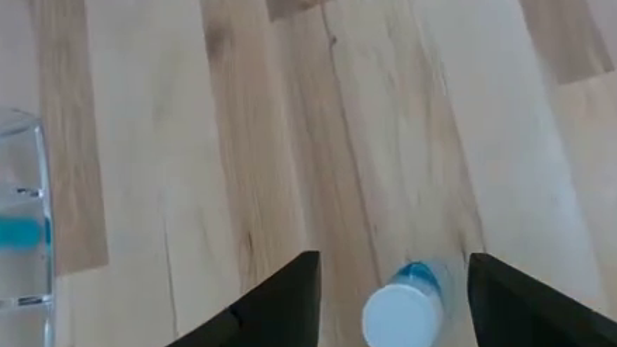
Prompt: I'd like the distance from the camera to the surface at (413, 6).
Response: 24.0 cm

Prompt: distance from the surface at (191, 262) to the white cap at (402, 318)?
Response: 16.5 cm

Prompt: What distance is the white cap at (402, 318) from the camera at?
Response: 12.9 cm

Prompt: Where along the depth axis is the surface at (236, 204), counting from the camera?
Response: 26.0 cm

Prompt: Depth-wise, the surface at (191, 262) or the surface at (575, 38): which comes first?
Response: the surface at (575, 38)

